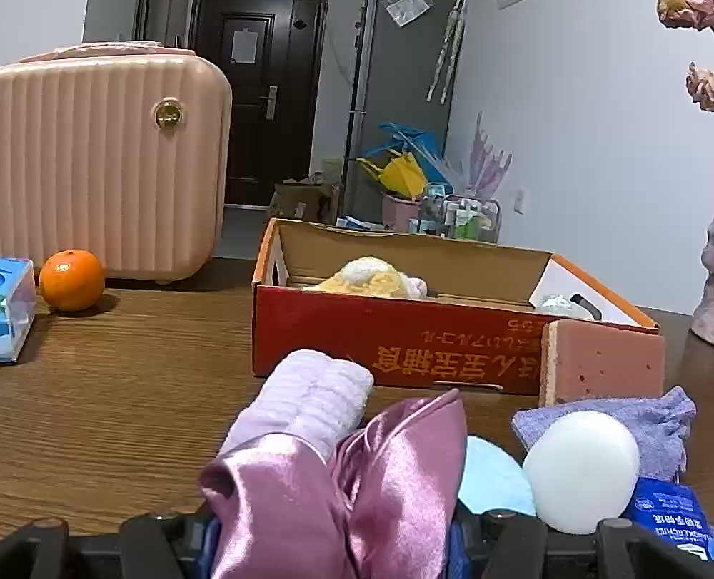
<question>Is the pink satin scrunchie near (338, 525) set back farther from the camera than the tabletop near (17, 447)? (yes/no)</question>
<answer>no</answer>
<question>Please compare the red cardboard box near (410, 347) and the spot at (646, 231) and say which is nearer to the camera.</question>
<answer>the red cardboard box near (410, 347)</answer>
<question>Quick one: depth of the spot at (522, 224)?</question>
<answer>approximately 190.2 centimeters</answer>
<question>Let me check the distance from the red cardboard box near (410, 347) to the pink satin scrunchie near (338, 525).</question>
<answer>approximately 26.5 centimeters</answer>
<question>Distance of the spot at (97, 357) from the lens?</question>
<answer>approximately 36.7 centimeters</answer>
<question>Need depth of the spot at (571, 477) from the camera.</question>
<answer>approximately 23.7 centimeters</answer>
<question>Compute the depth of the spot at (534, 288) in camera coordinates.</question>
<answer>approximately 60.9 centimeters</answer>
